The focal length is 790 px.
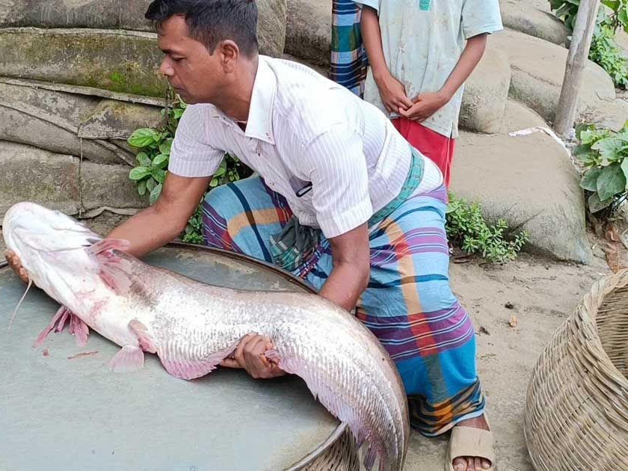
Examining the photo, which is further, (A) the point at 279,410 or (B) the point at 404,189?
(B) the point at 404,189

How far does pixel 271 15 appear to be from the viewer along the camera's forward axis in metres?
3.71

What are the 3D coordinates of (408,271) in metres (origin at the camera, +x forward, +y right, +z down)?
(2.52, 0.30, 0.12)

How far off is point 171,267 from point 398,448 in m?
0.89

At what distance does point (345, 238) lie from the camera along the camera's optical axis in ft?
7.35

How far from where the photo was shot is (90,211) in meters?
3.88

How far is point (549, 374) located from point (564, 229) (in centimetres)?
175

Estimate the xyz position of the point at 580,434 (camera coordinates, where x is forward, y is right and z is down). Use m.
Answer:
(2.40, 0.79, 0.59)

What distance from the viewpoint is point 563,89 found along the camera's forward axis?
17.4 ft

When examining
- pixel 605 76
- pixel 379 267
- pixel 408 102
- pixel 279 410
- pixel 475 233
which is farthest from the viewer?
pixel 605 76

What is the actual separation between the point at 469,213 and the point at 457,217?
0.24 feet

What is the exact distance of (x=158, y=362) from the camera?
2002 millimetres

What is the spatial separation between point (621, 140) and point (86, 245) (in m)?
3.29

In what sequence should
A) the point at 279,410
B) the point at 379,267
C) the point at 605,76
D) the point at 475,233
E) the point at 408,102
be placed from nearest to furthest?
the point at 279,410 < the point at 379,267 < the point at 408,102 < the point at 475,233 < the point at 605,76

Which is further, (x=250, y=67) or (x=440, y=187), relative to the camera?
(x=440, y=187)

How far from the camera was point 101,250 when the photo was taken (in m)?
2.10

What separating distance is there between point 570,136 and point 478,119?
932mm

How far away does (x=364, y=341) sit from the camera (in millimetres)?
1918

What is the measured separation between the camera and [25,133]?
3.74m

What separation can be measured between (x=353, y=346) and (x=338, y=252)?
1.43ft

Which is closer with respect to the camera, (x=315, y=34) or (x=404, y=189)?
(x=404, y=189)

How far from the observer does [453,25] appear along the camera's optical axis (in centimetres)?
331

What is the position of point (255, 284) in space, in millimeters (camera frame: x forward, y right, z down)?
(2320, -174, 145)
